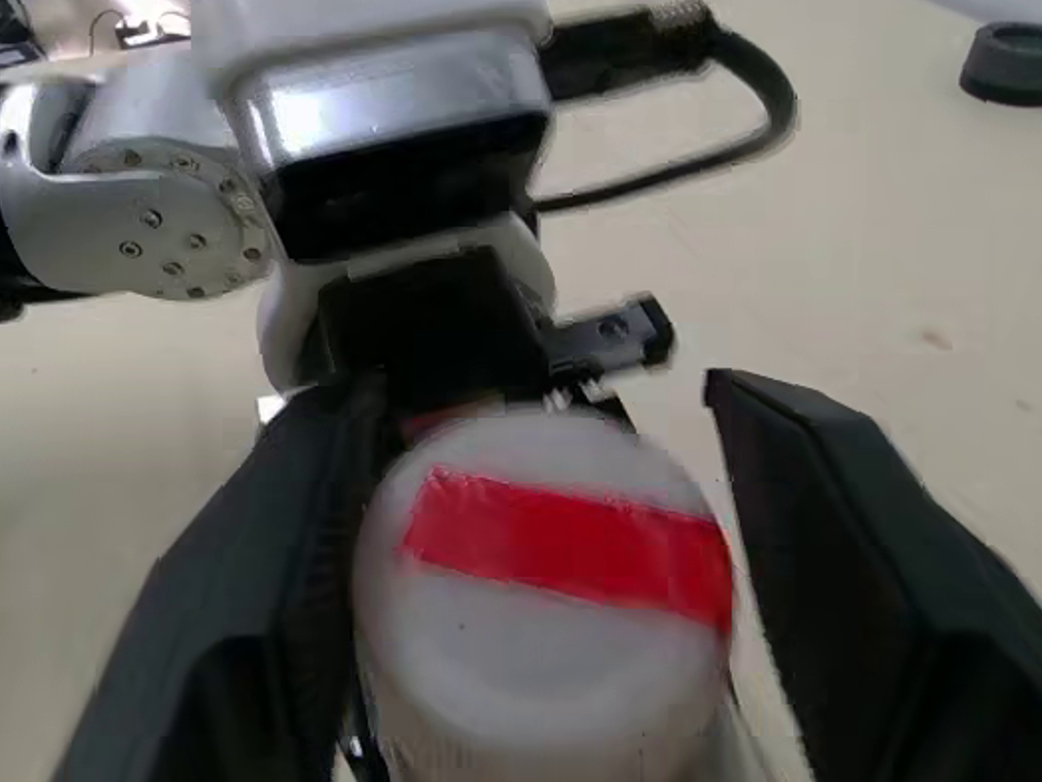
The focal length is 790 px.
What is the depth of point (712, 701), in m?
0.074
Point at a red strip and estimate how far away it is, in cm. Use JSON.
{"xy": [607, 552], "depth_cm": 7.8}
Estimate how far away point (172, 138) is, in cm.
20.5
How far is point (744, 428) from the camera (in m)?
0.090
